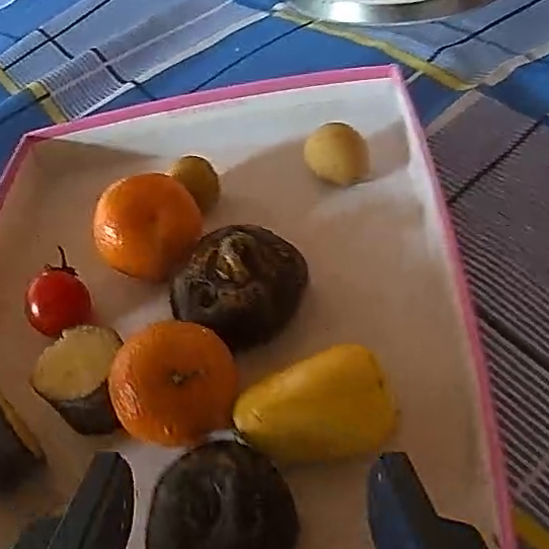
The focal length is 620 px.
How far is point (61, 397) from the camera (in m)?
0.192
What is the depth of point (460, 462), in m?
0.171
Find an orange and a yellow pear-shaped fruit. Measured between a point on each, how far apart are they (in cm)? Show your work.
Orange: pixel (174, 381), depth ≈ 17.6 cm
Yellow pear-shaped fruit: pixel (326, 408), depth ≈ 16.8 cm
Offset in the image plane ≈ 4.3 cm
Depth offset = 17.6 - 16.8 = 0.8 cm
Total distance = sqrt(offset in the image plane^2 + depth offset^2) = sqrt(4.3^2 + 0.8^2) = 4.4 cm
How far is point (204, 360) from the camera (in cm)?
17.9
